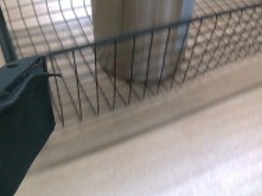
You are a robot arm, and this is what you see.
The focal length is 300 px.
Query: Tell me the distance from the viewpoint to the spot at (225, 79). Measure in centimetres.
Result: About 27.6 centimetres
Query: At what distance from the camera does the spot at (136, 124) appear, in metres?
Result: About 0.243 metres
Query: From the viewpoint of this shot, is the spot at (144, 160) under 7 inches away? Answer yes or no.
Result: No
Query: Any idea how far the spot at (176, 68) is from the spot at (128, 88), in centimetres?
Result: About 4.6 centimetres
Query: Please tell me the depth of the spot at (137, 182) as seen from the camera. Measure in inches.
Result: About 8.4 inches
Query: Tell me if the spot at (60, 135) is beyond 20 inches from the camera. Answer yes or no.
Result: No
